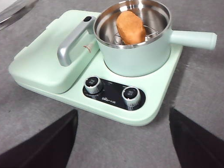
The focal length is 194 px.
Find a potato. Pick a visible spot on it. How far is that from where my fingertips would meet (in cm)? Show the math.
Where the fingertips would meet: pixel (123, 115), depth ~ 12.3 cm
Potato: pixel (129, 27), depth ~ 38.6 cm
Ahead = object depth - fingertip depth = 38.6 - 12.3 = 26.3 cm
Right of the fingertips ~ 1.4 cm
Down from the fingertips ~ -11.0 cm
Straight-line distance = sqrt(ahead**2 + right**2 + down**2) = sqrt(26.3**2 + 1.4**2 + (-11.0)**2) = 28.5 cm
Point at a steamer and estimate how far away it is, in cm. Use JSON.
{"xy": [134, 45], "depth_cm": 33.9}
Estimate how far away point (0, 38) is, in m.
0.708
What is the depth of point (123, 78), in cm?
40.5
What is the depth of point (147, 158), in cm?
34.3
